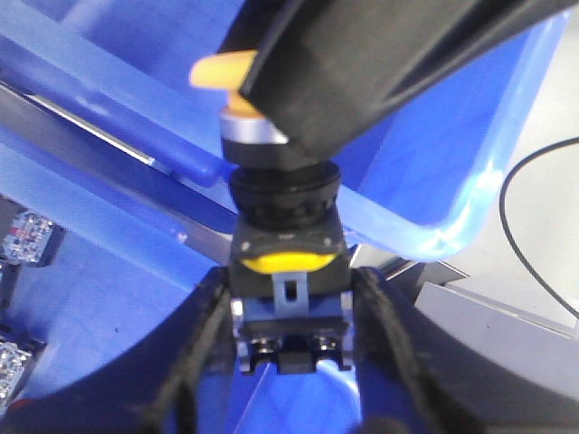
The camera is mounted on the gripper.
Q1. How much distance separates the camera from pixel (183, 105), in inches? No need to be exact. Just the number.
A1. 7

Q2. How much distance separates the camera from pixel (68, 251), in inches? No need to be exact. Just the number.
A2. 12

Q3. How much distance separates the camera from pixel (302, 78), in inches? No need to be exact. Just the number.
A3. 4

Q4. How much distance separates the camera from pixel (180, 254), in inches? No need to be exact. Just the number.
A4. 7

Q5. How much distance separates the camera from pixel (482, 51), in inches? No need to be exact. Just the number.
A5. 4

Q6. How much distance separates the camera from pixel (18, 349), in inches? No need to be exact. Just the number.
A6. 11

